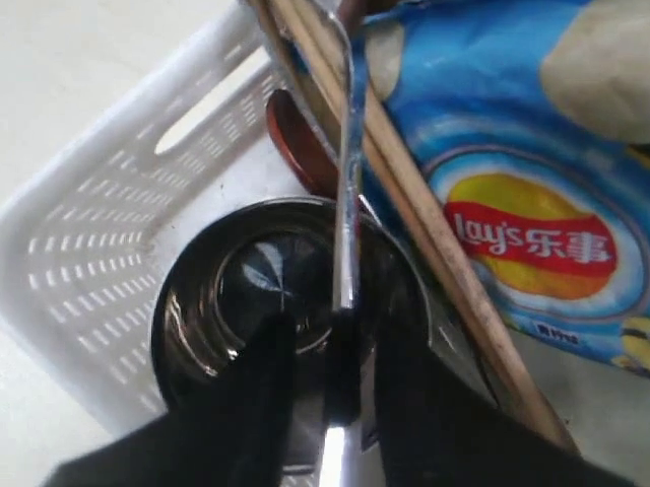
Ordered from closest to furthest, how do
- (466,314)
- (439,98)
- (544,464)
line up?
(544,464), (439,98), (466,314)

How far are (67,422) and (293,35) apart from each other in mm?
168

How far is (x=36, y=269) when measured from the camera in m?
0.116

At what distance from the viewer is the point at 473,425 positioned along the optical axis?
0.071 m

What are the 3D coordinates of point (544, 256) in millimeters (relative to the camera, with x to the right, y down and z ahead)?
(51, 7, 116)

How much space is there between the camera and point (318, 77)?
112 mm

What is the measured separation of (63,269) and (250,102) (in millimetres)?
77

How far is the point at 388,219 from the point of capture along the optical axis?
0.136 metres

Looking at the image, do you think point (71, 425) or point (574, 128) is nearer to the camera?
point (574, 128)

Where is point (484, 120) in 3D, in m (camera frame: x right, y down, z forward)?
(0.031, -0.020, 0.098)

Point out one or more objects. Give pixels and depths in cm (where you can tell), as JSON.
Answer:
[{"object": "steel cup", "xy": [213, 304]}, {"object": "steel utensil handle", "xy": [348, 203]}, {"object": "blue chip bag", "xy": [528, 203], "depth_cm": 10.8}]

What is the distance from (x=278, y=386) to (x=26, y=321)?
0.184ft

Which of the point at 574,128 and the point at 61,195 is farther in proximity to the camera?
the point at 61,195

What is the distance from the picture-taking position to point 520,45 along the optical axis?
0.083 meters

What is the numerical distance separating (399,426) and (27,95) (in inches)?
6.97

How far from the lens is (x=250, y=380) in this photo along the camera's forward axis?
0.273 feet

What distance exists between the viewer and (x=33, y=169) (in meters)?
0.188

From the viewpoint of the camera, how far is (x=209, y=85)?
0.407ft
